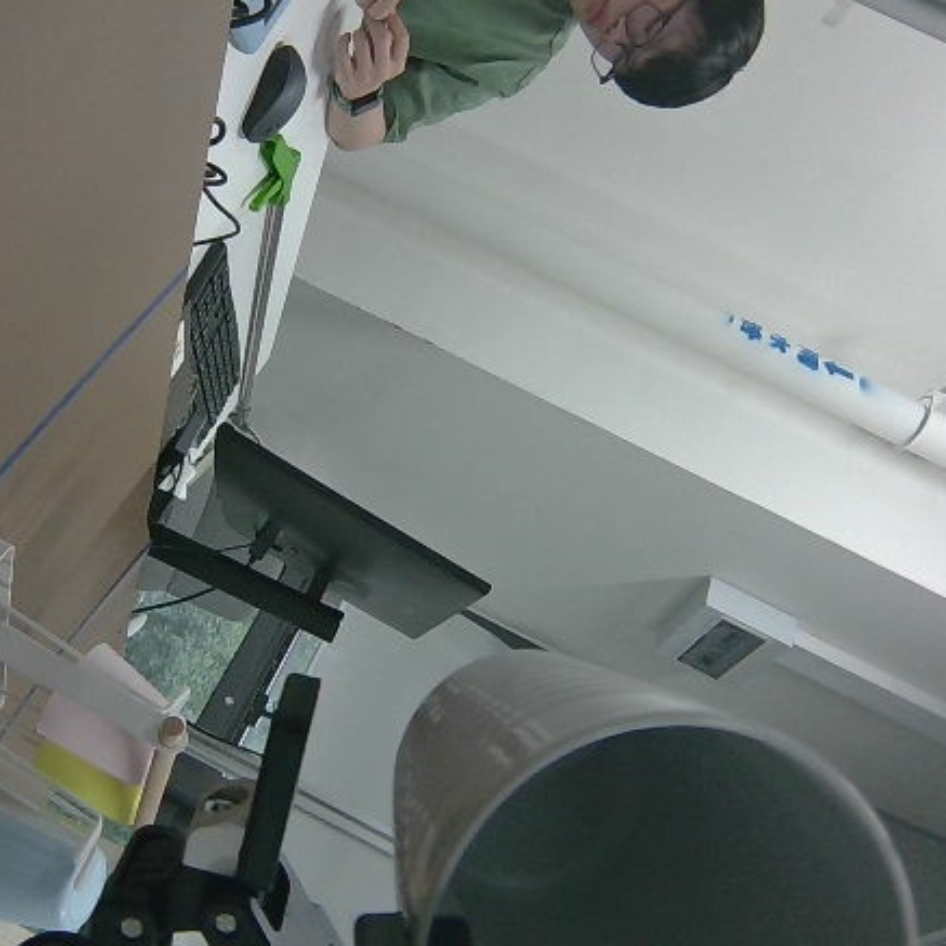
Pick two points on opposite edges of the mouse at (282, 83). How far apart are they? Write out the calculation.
True size ≈ 10.3 cm
Opposite edges: (258, 142), (296, 50)
Size in pixels = sqrt((296 - 258)^2 + (142 - 50)^2) = 100 px
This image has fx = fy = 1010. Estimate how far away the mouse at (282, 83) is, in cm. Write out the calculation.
Distance = focal length * true size / size in pixels = 1010 * 10.3 / 100 = 104.0 cm
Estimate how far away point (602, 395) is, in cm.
243.9
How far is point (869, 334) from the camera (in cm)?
269.7
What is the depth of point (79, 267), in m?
0.587
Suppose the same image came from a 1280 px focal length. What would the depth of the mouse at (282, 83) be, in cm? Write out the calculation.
Distance = focal length * true size / size in pixels = 1280 * 10.3 / 100 = 131.8 cm
